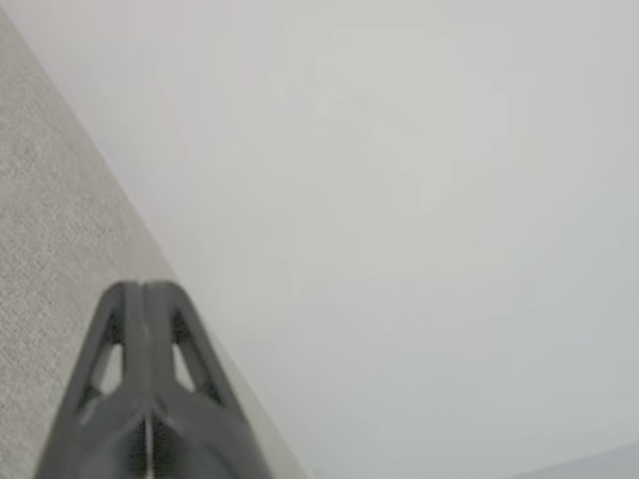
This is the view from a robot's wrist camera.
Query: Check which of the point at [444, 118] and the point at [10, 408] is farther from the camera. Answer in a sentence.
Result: The point at [444, 118] is more distant.
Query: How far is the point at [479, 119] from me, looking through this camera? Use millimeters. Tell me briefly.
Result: 632 millimetres, roughly.
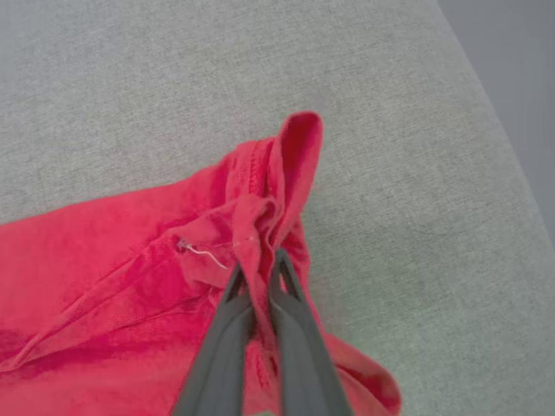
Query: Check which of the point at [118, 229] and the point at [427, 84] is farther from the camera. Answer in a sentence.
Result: The point at [427, 84] is more distant.
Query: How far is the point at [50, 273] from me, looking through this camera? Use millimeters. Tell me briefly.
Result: 145 millimetres, roughly.
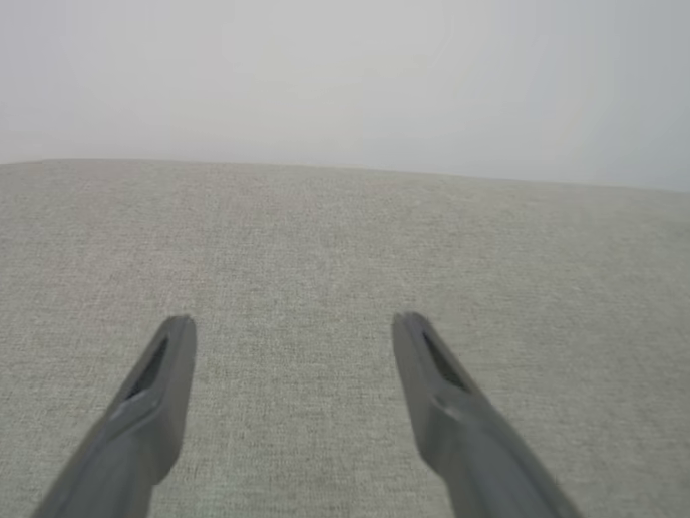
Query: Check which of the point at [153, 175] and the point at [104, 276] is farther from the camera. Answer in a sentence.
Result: The point at [153, 175] is more distant.
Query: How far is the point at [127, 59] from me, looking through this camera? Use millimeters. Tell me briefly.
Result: 502 millimetres, roughly.
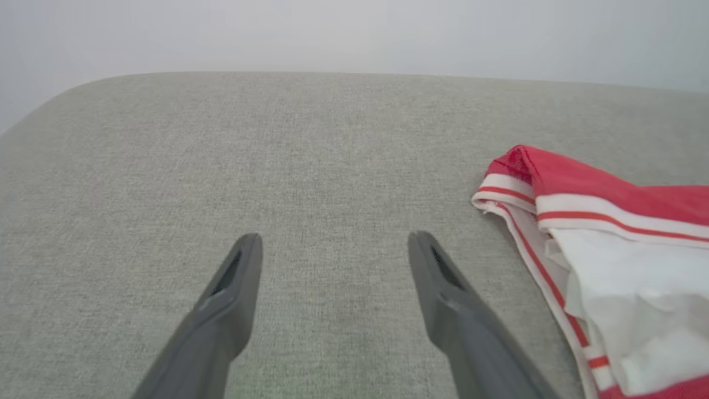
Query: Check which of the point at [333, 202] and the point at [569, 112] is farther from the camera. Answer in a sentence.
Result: The point at [569, 112] is more distant.
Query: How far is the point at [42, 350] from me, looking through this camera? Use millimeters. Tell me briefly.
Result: 155 millimetres, roughly.
